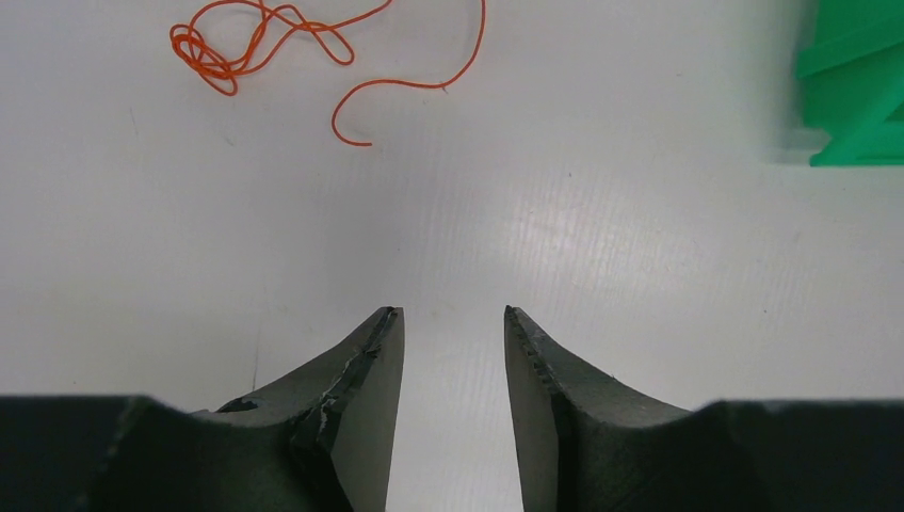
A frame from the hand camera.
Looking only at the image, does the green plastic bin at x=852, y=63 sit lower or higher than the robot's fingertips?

Higher.

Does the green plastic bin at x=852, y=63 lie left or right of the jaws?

Right.

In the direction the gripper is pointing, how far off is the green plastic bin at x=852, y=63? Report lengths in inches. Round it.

About 5 in.

